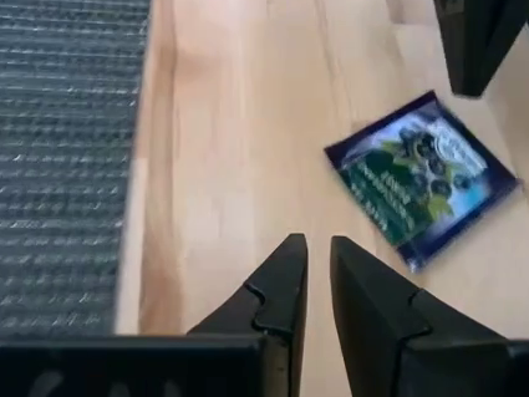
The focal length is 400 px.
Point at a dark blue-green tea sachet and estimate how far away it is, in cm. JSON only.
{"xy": [426, 178], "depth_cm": 18.4}
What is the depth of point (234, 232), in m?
0.165
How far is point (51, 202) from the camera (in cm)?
15.9
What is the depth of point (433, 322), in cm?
6.1
